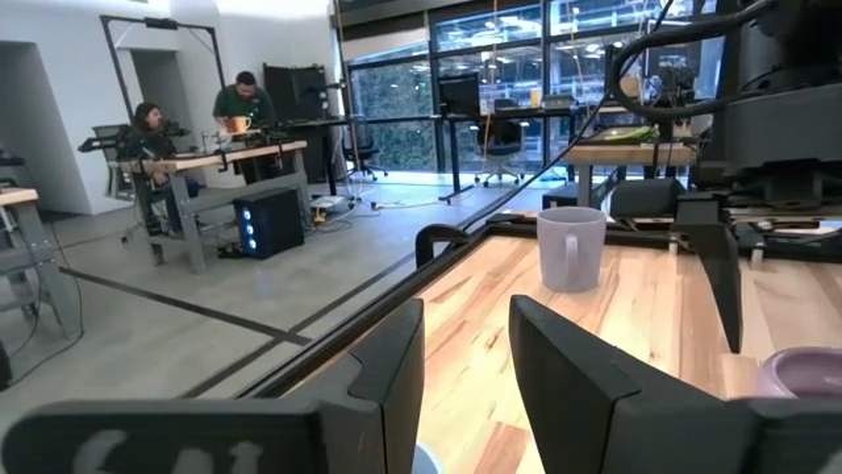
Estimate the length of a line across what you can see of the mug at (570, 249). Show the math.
Real size ≈ 8.2 cm
Edge pixels: (540, 249), (603, 249)
Apparent size = 603 - 540 = 63 px
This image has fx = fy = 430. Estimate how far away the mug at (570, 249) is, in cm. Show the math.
Depth = focal length * real size / apparent size = 430 * 8.2 / 63 = 56.0 cm
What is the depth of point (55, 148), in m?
4.46
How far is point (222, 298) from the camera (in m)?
2.77
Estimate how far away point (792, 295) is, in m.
0.51
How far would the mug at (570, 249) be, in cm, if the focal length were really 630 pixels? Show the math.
Depth = focal length * real size / apparent size = 630 * 8.2 / 63 = 82.0 cm
